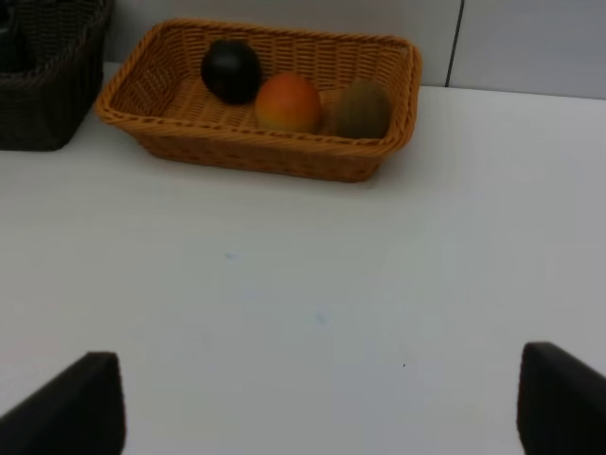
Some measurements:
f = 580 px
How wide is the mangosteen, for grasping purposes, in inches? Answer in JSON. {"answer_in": 2.5}
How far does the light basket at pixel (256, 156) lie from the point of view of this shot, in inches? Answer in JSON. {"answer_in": 21.1}
